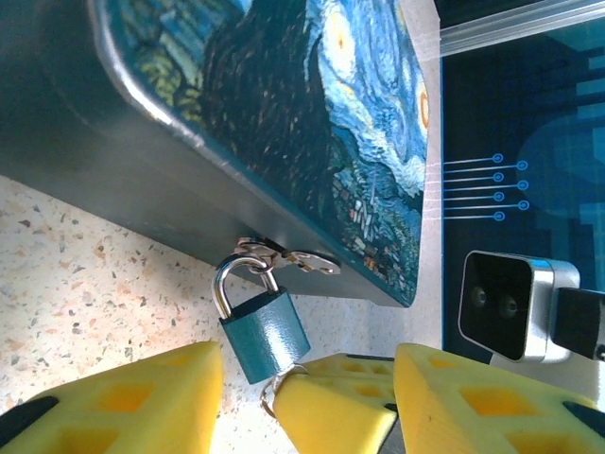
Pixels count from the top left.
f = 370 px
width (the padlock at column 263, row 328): 24 mm
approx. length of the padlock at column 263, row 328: 41 mm
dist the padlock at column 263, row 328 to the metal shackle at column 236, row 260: 23 mm
